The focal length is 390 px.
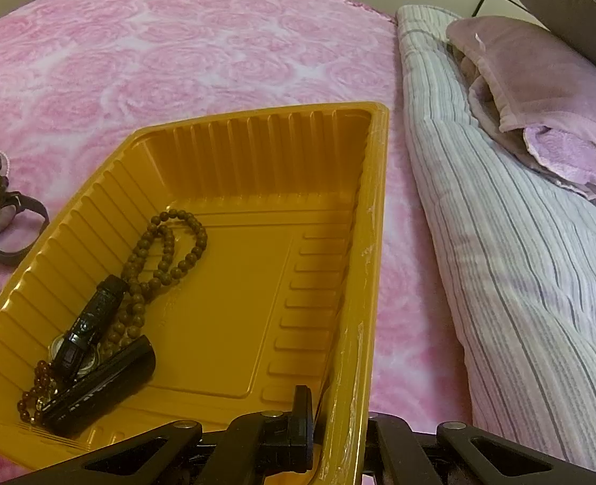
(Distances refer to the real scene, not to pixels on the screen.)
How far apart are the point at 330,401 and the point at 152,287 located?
6.65 inches

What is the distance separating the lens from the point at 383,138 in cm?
22.7

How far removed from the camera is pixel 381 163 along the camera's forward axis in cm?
20.5

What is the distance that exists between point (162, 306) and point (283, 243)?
8.8cm

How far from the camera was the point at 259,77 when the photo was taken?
0.541 meters

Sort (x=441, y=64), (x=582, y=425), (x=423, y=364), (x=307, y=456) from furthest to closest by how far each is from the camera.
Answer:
(x=441, y=64), (x=423, y=364), (x=582, y=425), (x=307, y=456)

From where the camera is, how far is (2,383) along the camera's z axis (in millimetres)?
157

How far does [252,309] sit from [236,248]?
57mm

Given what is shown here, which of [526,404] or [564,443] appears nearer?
[564,443]

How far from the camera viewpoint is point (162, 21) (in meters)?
0.622

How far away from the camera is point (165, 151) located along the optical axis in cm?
30.7

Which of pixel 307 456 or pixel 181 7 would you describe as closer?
pixel 307 456

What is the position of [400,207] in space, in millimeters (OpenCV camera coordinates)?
(107, -39, 411)

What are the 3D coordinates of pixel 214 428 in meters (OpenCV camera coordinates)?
(-0.041, 0.087, 0.171)

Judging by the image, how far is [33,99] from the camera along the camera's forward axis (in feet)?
1.261

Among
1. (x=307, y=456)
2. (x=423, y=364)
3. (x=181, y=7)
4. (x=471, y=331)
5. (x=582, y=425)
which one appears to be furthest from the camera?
(x=181, y=7)

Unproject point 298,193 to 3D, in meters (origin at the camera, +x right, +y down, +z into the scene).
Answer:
(0.000, -0.037, 0.300)

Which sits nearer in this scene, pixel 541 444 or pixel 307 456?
pixel 307 456

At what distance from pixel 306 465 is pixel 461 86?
0.565 metres

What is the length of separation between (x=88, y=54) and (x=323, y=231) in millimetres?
483

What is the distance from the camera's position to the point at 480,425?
0.220m

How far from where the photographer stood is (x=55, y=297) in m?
0.209

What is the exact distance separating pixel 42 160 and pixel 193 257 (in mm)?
207
